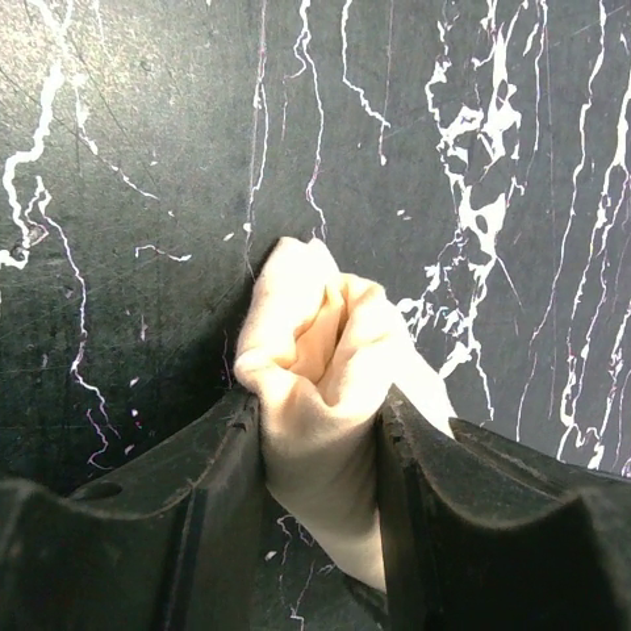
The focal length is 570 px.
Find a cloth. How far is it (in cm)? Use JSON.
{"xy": [327, 351], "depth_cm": 14.5}
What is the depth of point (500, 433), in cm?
25.2
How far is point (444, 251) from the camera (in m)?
0.191
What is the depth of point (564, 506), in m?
0.039
